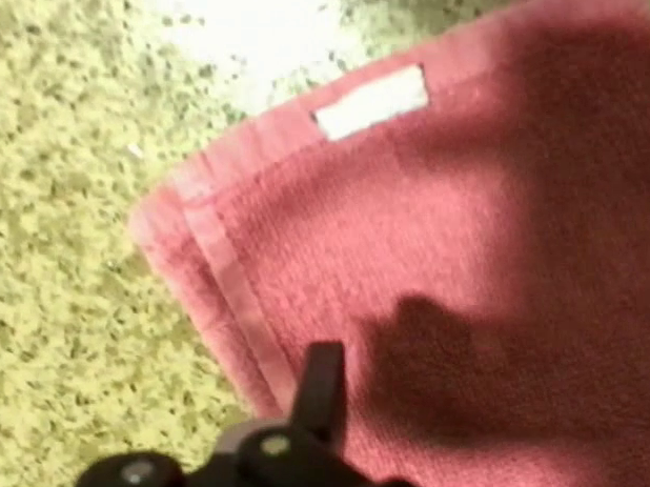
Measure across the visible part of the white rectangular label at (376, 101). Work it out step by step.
Physical size ≈ 3.0 cm
Edges: (317, 125), (425, 83)
Apparent size = √((425 − 317)² + (125 − 83)²) = 116 px
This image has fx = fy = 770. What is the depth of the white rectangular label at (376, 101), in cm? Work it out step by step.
Distance from the camera = focal length × physical size / apparent size = 770 × 3.0 / 116 = 19.9 cm
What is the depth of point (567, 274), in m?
0.21
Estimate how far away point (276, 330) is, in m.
0.22
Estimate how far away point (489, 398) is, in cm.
22.5
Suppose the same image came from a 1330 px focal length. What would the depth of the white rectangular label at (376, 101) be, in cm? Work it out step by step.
Distance from the camera = focal length × physical size / apparent size = 1330 × 3.0 / 116 = 34.4 cm
